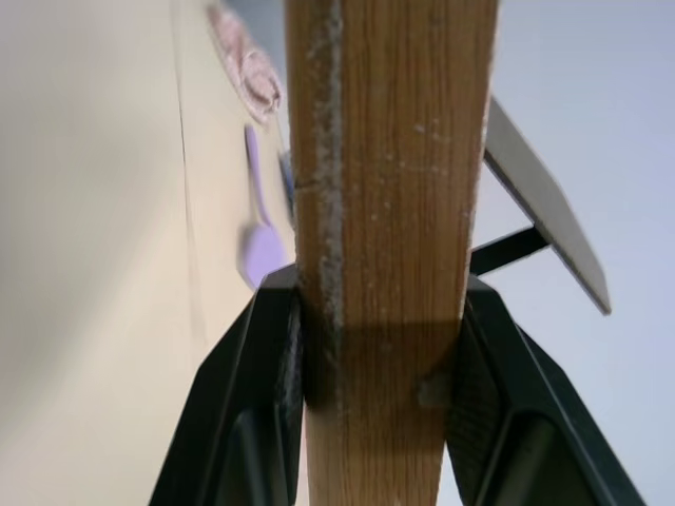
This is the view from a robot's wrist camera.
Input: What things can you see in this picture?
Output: Wooden piece, dark gripper fingers, purple spoon-like utensil, pink cloth, pale surface, flat panel on a dark support
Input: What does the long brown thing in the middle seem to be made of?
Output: It seems to be made of wood, with a visible grain.
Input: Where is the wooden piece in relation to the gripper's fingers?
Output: The wooden piece is between the two dark gripper fingers.
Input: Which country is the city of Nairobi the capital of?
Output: Nairobi is the capital of Kenya.
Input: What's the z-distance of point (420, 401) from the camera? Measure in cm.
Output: 7.6 centimetres.
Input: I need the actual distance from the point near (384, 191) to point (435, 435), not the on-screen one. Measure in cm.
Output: 4.8 centimetres.
